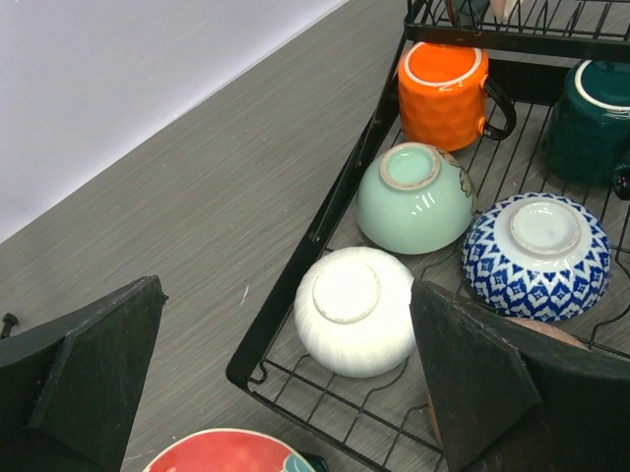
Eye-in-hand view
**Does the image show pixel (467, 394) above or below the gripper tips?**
In the image, pixel (467, 394) is below the gripper tips.

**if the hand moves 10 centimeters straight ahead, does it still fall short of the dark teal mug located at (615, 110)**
yes

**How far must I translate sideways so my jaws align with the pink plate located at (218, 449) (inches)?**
Roughly 2.4 inches to the left.

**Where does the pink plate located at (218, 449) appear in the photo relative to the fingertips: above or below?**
In the photo, the pink plate located at (218, 449) is below the fingertips.

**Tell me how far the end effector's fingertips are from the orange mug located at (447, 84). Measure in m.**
That's about 0.318 meters.

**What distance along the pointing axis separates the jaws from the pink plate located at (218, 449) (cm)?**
Looks like 1.4 centimeters.

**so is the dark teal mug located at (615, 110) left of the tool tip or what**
no

